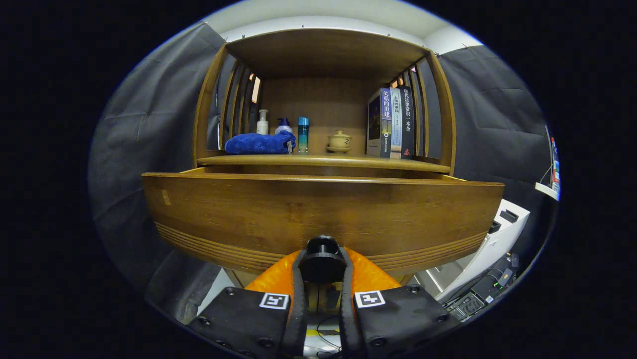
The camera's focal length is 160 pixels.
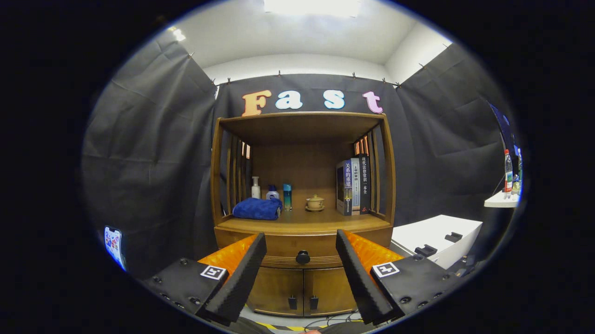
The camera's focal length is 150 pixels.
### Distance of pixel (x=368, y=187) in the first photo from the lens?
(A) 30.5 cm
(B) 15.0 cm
B

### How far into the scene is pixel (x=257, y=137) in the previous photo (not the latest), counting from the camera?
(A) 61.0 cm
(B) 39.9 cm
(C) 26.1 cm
B

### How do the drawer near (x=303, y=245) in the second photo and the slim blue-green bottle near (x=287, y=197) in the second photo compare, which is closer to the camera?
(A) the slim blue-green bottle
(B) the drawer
B

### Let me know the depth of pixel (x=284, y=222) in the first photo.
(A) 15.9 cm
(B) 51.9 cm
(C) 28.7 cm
A

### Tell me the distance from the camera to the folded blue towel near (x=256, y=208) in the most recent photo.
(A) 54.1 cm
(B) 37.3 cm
A

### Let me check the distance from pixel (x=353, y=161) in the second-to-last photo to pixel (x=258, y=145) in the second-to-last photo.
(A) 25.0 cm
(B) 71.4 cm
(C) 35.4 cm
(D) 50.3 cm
A

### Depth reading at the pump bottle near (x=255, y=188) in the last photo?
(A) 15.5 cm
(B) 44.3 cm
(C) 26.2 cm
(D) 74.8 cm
D

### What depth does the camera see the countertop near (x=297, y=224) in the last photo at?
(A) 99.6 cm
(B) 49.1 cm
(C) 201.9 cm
B

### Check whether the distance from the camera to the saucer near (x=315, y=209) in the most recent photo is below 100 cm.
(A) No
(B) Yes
B

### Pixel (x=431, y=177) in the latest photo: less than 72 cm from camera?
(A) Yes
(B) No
B

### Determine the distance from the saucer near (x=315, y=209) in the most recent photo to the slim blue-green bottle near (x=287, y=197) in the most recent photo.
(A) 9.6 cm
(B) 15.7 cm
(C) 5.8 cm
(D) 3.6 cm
B

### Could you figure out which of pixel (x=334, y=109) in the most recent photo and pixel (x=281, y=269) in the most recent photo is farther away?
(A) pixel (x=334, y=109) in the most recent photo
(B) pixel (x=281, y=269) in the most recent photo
A

